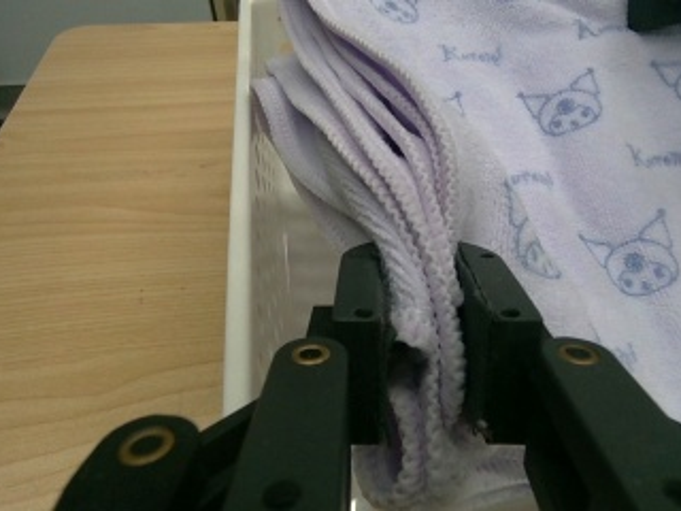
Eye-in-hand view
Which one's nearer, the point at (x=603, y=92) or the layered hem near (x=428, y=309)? Looks like the layered hem near (x=428, y=309).
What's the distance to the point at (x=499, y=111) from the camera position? Around 16.6 cm.
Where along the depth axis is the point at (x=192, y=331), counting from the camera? Depth: 20.9 cm.
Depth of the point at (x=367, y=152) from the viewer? Somewhere near 10.0 cm.
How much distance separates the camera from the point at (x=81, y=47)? Depth: 38.8 cm.
